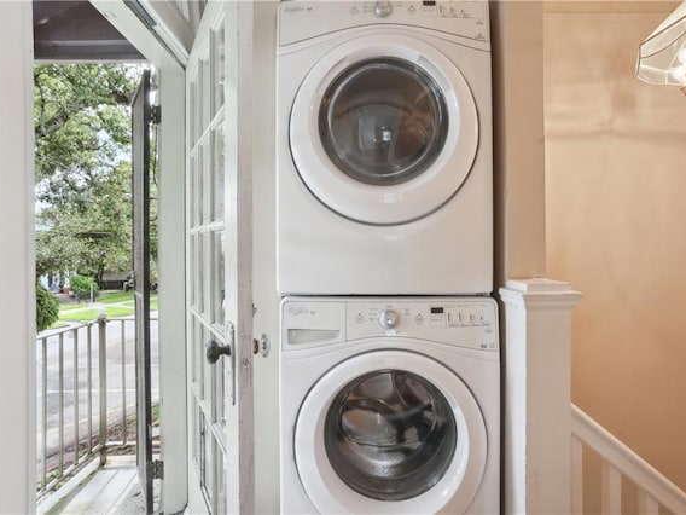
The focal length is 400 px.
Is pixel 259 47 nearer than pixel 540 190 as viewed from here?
No

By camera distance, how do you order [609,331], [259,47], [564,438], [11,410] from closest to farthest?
[11,410], [564,438], [259,47], [609,331]

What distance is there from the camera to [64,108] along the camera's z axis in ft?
6.87

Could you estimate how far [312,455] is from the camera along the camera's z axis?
116cm

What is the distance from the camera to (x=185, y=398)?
67.8 inches

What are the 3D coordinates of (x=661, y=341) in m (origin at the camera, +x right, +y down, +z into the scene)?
(1.66, 0.44, 2.04)

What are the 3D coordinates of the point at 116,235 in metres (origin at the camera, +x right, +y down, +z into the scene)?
(-1.27, -0.13, 2.24)

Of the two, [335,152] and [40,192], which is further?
[40,192]

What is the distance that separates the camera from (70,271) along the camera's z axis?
2178mm

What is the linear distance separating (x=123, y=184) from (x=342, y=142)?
155cm

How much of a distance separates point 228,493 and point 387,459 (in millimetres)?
531

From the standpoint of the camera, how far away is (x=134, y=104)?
178cm

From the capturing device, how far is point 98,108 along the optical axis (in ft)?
7.22

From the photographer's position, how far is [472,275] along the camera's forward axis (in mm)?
1225

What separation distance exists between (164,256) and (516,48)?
153cm

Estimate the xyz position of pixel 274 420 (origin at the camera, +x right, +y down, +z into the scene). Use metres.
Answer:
(-0.29, 0.69, 1.69)

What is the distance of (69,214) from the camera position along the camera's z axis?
6.99 feet

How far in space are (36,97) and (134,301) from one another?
1.18 m

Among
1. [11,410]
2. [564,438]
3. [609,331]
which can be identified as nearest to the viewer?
[11,410]

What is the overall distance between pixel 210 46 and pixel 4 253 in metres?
0.99

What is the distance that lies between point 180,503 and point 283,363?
3.36 feet

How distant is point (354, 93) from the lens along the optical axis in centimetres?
129

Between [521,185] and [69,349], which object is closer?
[521,185]
